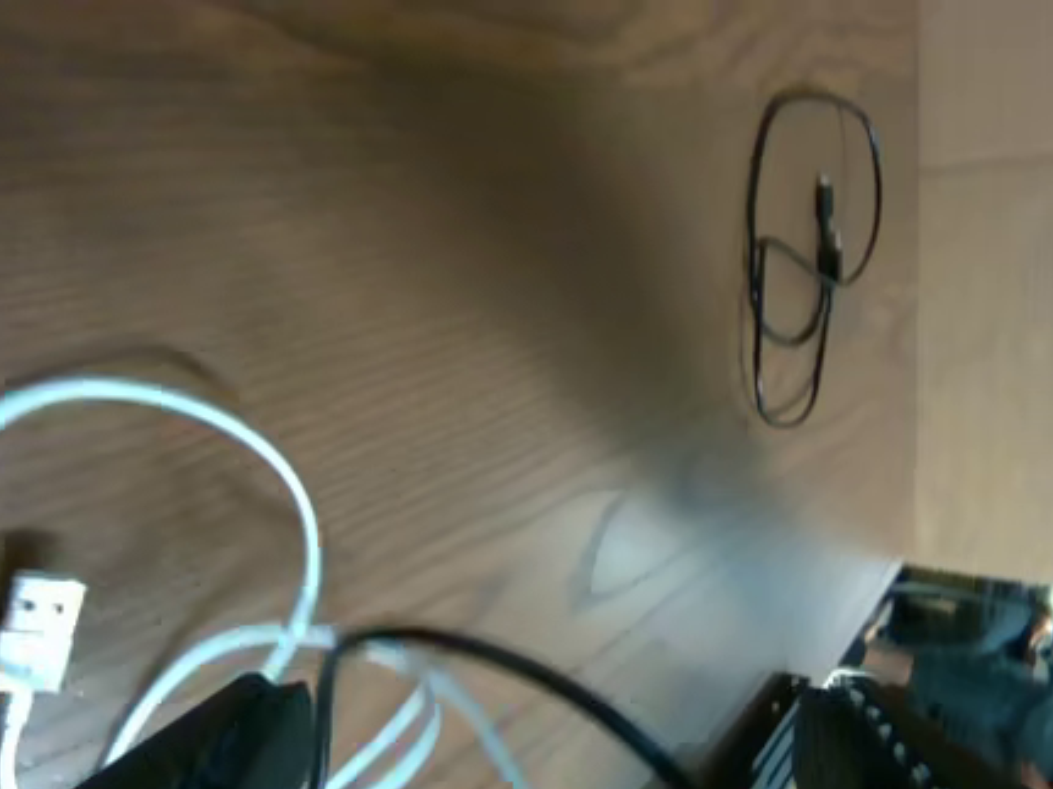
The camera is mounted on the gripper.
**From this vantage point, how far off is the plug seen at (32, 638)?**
17.9 cm.

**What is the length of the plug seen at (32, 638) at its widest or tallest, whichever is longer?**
2.7 cm.

